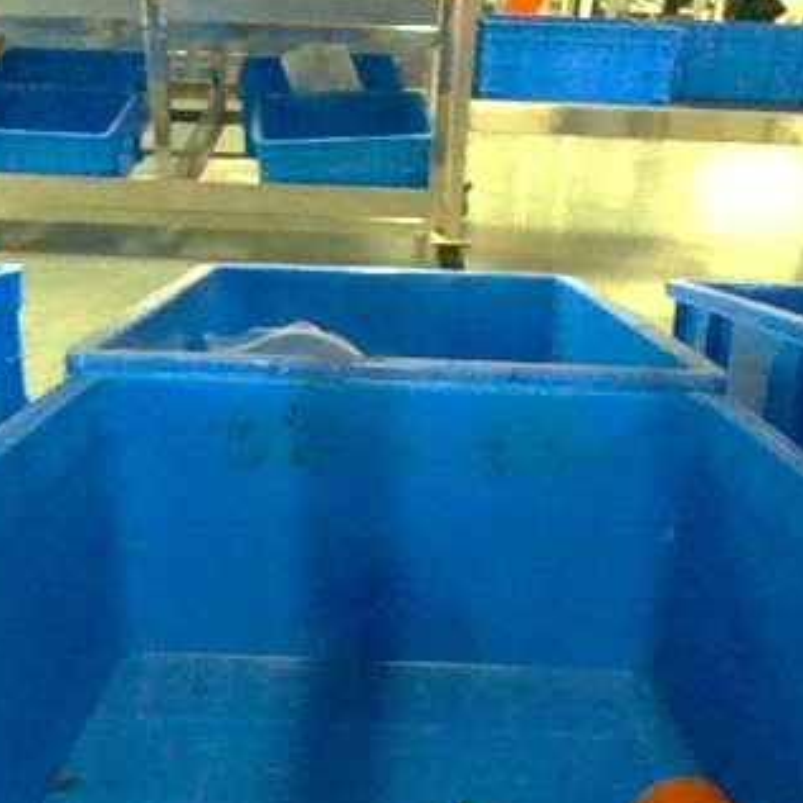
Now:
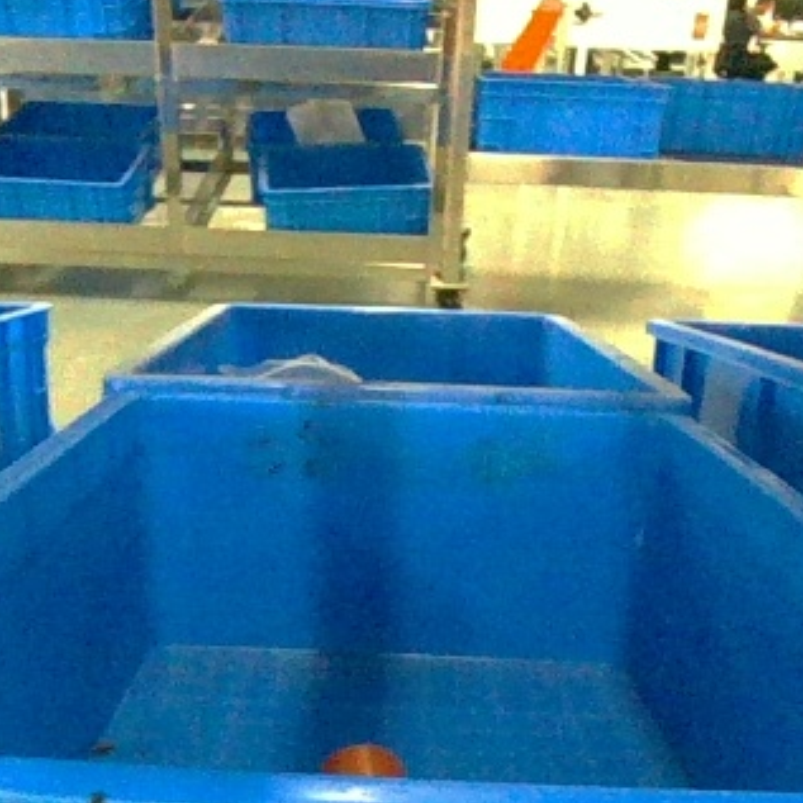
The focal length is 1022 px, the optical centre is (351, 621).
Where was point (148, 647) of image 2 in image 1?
[120, 655]
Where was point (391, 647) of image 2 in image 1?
[393, 654]
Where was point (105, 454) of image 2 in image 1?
[60, 447]
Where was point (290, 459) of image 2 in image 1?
[276, 447]
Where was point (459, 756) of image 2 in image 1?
[468, 785]
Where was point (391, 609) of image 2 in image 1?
[391, 612]
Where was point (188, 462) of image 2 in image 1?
[162, 450]
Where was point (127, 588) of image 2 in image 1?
[94, 595]
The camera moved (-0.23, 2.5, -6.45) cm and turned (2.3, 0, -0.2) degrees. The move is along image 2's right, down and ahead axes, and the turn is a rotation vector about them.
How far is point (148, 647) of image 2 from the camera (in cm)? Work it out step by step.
Match in image 1: (120, 655)
Lens distortion: small
Without the rotation = (120, 655) rotated by (-2.3, 0, 0.2) degrees = (119, 695)
Shift in y = 695 − 647 = 48 px
Pixels from centre = 695 − 621 = 74 px
Depth = (focal length × move down − pixels from centre × move ahead) ÷ shift = (1022 × 2.5 − 74 × (-6.45)) ÷ 48 = (2555 − (-477.3)) ÷ 48 = 3032.3 ÷ 48 = 63.2 cm
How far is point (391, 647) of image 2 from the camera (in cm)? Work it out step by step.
Match in image 1: (393, 654)
Lens distortion: small
Without the rotation = (393, 654) rotated by (-2.3, 0, 0.2) degrees = (393, 695)
Shift in y = 695 − 647 = 48 px
Pixels from centre = 695 − 621 = 74 px
Depth = (focal length × move down − pixels from centre × move ahead) ÷ shift = (1022 × 2.5 − 74 × (-6.45)) ÷ 48 = (2555 − (-477.3)) ÷ 48 = 3032.3 ÷ 48 = 63.2 cm
